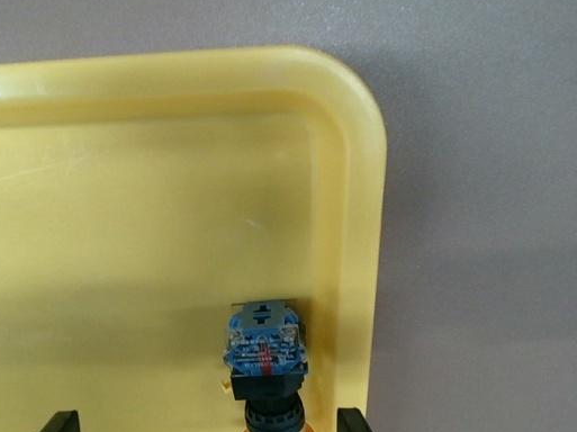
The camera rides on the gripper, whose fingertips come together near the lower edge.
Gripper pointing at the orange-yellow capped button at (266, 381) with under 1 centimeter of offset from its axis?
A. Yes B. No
B

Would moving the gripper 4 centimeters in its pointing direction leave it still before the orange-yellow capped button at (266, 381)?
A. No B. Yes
A

